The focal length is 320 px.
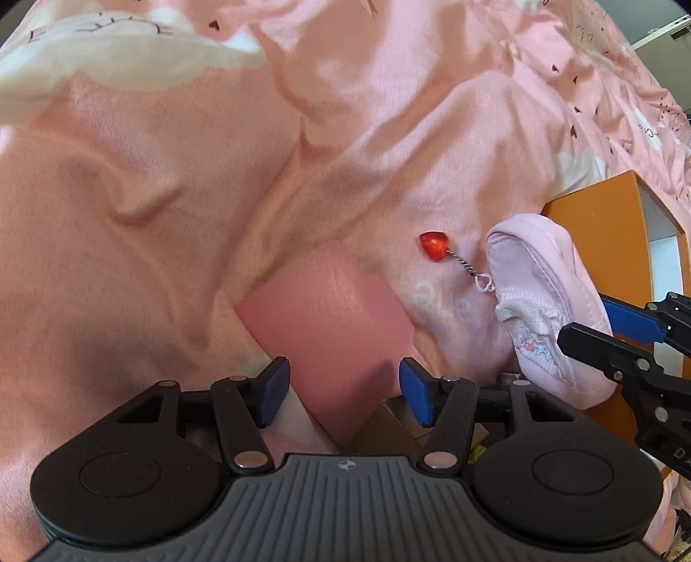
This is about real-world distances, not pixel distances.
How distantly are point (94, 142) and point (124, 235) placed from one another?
35mm

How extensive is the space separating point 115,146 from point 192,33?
0.083m

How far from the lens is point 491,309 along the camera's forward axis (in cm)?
19.7

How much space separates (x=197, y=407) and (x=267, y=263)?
0.089 metres

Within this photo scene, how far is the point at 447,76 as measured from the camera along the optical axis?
7.90 inches

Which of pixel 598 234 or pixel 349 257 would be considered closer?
pixel 349 257

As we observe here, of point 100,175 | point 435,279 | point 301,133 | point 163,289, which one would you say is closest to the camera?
point 100,175

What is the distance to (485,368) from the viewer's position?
0.198m

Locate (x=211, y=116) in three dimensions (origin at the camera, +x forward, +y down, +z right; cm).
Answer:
(10.3, -6.6, -5.1)

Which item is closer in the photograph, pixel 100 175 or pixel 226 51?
pixel 100 175

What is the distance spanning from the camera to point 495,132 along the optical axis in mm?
208

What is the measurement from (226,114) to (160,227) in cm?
5.2

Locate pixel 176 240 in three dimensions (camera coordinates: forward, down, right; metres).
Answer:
(0.103, -0.017, -0.061)

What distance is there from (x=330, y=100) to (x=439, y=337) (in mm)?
164

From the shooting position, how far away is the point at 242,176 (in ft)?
0.379

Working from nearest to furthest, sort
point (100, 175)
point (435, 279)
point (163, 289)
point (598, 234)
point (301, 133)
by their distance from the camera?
point (100, 175) < point (163, 289) < point (301, 133) < point (435, 279) < point (598, 234)

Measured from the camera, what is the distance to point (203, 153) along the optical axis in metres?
0.100

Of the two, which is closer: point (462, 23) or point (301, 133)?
point (301, 133)

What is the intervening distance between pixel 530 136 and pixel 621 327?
179mm

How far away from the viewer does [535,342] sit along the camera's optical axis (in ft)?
0.502

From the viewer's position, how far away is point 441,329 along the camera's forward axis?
0.616 feet

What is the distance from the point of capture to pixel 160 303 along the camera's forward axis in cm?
9.7

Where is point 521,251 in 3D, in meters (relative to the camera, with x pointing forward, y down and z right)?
(0.147, -0.019, 0.089)
